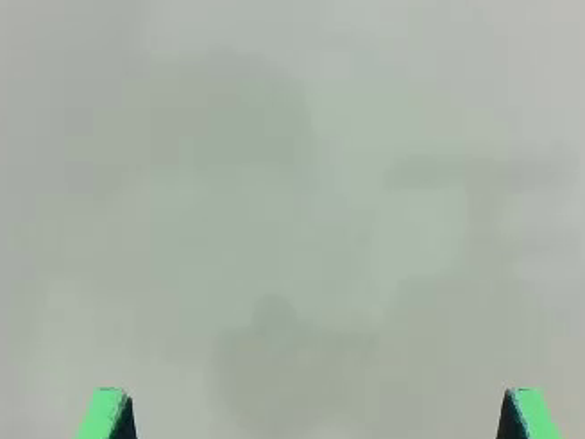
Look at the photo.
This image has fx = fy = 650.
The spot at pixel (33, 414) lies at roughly 24 centimetres from the camera.
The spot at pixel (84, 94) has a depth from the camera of 26 centimetres.
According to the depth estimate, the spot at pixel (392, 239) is 27 centimetres from the camera.
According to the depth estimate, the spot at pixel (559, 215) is 29 centimetres from the camera.
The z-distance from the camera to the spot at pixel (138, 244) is 26 centimetres.
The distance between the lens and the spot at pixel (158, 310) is 25 centimetres.
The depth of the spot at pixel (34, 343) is 24 centimetres.
